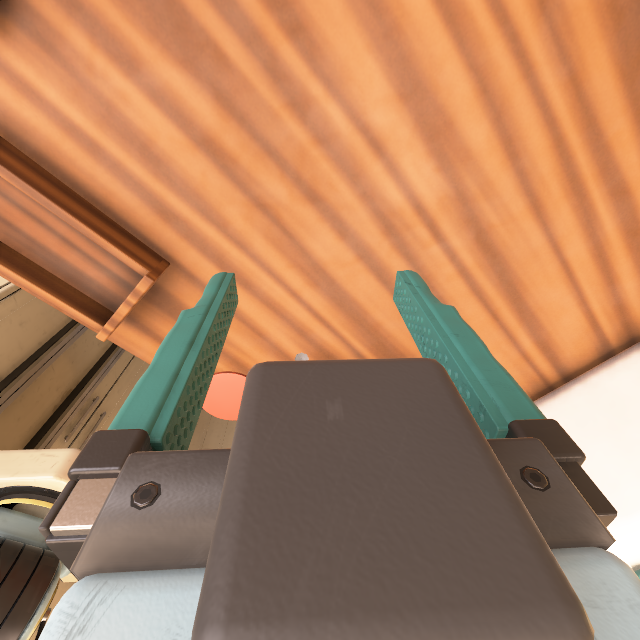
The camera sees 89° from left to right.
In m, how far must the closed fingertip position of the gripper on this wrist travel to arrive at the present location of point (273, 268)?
0.24

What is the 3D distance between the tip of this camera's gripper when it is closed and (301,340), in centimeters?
29.2

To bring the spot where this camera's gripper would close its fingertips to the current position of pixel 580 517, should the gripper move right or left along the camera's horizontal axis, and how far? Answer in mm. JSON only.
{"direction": "right", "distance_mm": 43}

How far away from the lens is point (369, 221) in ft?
1.22

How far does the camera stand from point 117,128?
315 millimetres

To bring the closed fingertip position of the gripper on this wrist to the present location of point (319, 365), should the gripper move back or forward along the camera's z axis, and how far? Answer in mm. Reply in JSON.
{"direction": "back", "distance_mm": 118}

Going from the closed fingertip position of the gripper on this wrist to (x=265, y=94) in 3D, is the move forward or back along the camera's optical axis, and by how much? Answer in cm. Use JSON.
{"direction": "forward", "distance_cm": 13.8}

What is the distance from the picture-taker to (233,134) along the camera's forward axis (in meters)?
0.32

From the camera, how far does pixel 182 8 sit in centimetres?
27.3

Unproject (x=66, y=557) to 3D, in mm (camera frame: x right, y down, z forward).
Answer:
(-47, 44, 61)

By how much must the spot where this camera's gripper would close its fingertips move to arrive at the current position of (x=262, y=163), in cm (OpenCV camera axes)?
(-5.8, -14.5, 16.9)

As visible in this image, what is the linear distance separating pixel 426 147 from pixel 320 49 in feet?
0.44

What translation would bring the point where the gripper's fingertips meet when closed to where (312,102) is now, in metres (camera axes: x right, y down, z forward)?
(-0.005, -0.191, 0.143)

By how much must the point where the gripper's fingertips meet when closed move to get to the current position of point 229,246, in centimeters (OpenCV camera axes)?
(-10.4, -6.9, 21.3)

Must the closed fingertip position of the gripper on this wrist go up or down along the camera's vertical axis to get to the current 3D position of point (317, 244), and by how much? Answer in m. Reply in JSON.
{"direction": "up", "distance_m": 0.072}

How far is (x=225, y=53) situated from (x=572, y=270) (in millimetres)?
462

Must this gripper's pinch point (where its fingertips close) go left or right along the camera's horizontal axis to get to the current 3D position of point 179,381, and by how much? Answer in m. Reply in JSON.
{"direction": "left", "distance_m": 0.039}

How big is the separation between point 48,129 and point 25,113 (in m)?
0.02

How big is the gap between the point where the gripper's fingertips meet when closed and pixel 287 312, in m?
0.27

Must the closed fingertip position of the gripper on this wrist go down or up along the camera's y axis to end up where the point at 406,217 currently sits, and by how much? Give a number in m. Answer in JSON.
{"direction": "up", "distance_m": 0.100}
